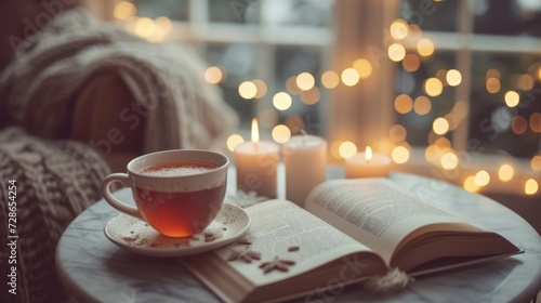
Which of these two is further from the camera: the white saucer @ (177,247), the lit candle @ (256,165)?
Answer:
The lit candle
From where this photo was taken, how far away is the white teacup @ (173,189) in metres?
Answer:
0.871 m
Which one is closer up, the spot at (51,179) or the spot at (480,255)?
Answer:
The spot at (480,255)
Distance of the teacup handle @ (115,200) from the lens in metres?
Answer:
0.919 m
